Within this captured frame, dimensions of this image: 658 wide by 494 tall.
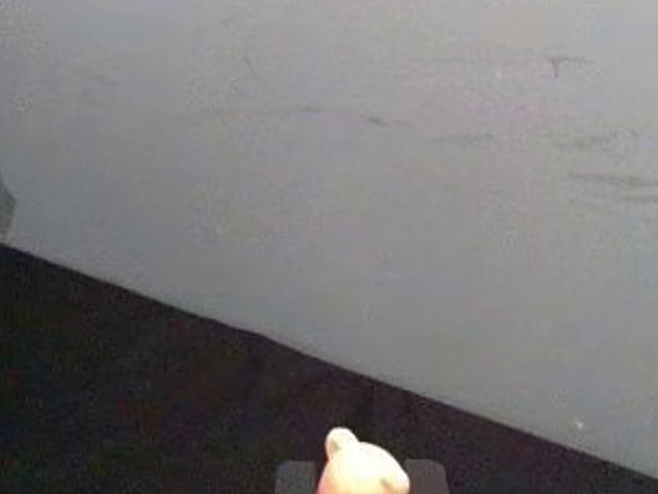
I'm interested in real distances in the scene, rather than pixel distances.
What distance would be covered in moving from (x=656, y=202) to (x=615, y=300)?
6.0 cm

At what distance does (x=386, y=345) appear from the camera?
22.50 inches

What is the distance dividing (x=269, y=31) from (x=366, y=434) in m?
0.260

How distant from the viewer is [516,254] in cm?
48.1

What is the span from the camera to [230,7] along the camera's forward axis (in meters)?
0.562

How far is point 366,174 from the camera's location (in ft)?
1.751

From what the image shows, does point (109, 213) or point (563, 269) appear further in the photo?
point (109, 213)

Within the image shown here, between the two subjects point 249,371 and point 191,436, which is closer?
point 191,436

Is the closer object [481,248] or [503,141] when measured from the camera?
[503,141]

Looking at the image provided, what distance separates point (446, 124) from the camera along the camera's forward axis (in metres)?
0.483

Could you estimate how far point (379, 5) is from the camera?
19.06 inches

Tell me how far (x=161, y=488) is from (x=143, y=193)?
28.4 centimetres

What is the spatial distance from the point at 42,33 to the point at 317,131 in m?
0.308

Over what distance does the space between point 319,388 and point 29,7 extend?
41.6 centimetres

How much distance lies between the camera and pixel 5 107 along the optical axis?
79.6cm

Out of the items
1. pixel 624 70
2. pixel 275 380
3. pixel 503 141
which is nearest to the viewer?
pixel 624 70

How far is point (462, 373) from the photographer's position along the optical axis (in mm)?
536

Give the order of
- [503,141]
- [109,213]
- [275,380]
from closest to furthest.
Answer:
[503,141] < [275,380] < [109,213]

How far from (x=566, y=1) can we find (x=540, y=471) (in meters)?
0.248

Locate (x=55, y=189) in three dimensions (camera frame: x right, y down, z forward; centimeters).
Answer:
(-25.3, -5.3, 78.4)

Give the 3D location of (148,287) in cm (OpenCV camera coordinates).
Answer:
(-15.6, 3.4, 73.5)

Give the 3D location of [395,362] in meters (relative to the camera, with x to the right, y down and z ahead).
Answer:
(0.044, 0.076, 0.570)

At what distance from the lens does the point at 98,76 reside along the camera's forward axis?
0.683 m
